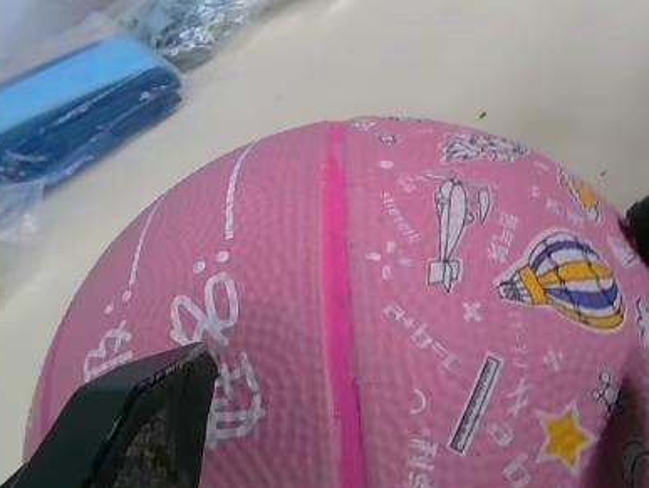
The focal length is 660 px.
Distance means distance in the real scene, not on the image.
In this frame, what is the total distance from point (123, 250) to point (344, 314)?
54 millimetres

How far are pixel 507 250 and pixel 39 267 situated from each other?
0.380m

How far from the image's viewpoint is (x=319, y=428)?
9.3 cm

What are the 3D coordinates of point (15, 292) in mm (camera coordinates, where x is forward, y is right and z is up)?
(413, -185, -30)

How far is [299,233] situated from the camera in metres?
0.107

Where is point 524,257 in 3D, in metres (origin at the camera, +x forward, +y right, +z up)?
(0.103, 0.032, -0.002)

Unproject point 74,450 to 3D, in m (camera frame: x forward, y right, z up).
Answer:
(0.068, -0.025, -0.021)

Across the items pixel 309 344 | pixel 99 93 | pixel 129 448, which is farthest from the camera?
pixel 99 93

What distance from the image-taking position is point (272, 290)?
104 millimetres

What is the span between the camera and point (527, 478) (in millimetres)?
89

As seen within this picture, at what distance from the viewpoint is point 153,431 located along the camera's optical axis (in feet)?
0.259

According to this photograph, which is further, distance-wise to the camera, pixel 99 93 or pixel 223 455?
pixel 99 93

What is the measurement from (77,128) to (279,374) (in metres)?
0.432

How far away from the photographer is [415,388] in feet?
0.303

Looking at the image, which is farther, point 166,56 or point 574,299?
point 166,56

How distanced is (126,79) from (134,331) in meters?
0.420

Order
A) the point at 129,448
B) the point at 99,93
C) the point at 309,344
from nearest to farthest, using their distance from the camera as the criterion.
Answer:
the point at 129,448
the point at 309,344
the point at 99,93

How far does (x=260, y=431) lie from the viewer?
0.097 m

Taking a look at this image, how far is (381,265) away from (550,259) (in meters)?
0.028

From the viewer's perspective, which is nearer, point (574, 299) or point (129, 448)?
point (129, 448)

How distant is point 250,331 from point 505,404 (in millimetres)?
40

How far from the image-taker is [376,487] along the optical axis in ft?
0.293

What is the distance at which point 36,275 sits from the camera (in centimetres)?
41.9
